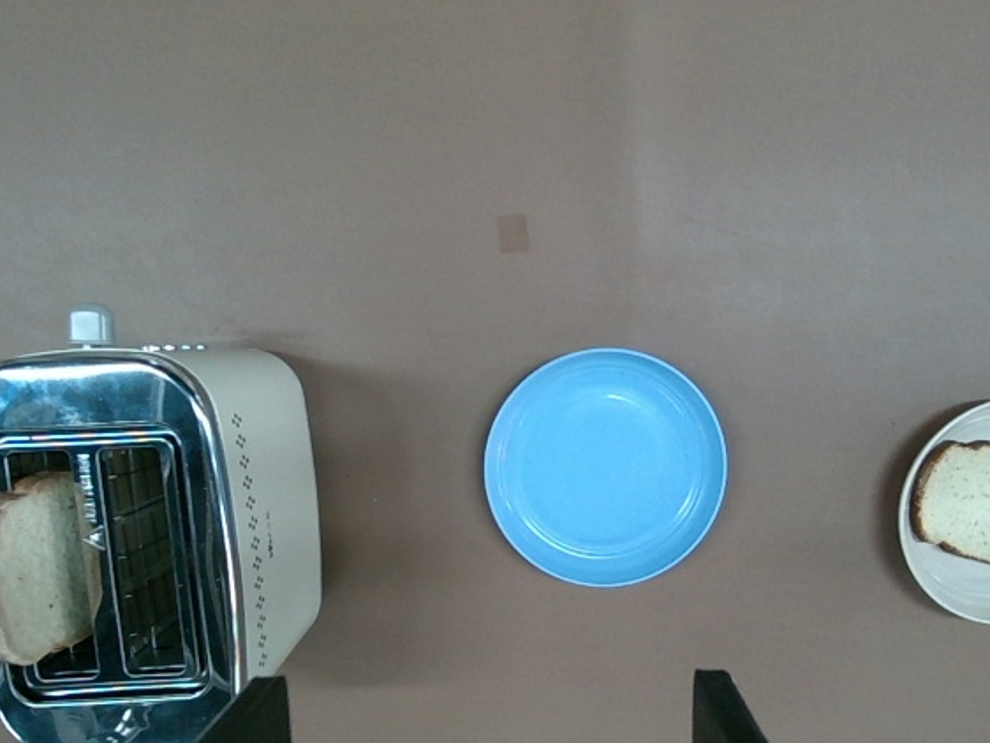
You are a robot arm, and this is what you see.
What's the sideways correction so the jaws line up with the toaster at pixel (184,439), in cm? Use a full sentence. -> Seen from the wrist camera, the toaster at pixel (184,439) is offset from the fingertips by 19.4cm left.
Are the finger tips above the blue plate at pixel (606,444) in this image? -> No.
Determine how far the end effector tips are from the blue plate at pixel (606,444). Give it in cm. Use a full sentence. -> The blue plate at pixel (606,444) sits 41.7cm from the gripper's fingertips.
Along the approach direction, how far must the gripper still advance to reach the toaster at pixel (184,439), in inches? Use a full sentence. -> The toaster at pixel (184,439) lies ahead of the gripper tips, along the gripper axis, by 9.0in.
